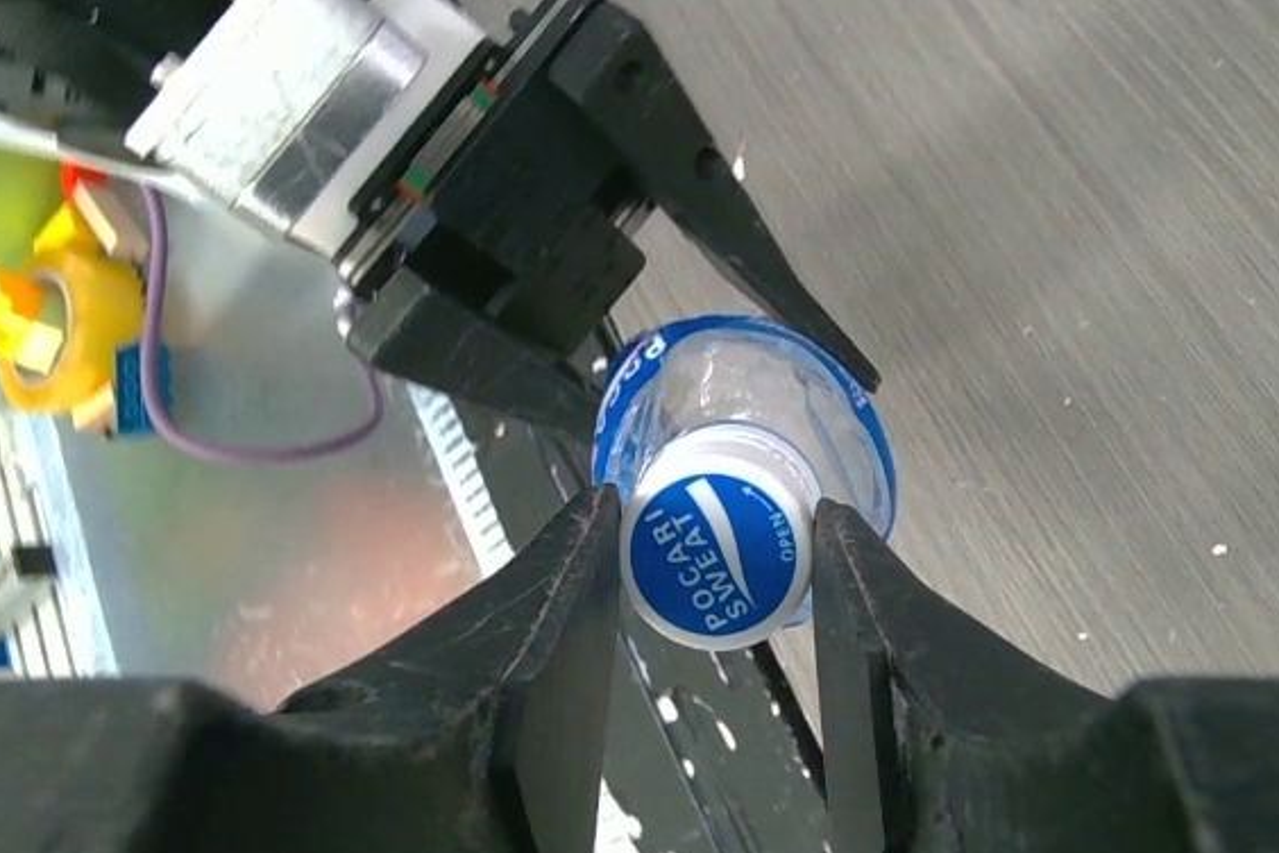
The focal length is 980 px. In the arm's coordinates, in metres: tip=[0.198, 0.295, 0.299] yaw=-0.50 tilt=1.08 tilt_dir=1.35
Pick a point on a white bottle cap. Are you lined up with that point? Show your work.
White bottle cap: pixel (713, 545)
Where the gripper would land, going straight down: (715, 510)
Error right in the picture: about 0.006 m
Error up in the picture: about -0.005 m
Picture right, in the arm's axes = (cos(yaw), sin(yaw)) = (cos(-0.50), sin(-0.50)) = (0.878, -0.479)
Picture up, in the arm's axes = (-sin(yaw), cos(yaw)) = (0.479, 0.878)
Move = error right * picture right + error up * picture up = 0.006 * (0.878, -0.479) + (-0.005) * (0.479, 0.878) = (0.003, -0.007) m
New position = tip + move = (0.198, 0.295) + (0.003, -0.007) = (0.201, 0.288) m
Length of the move = sqrt(0.003^2 + (-0.007)^2) = 0.008 m
Lined up (within 0.02 m)? 0.008 < 0.02, so yes
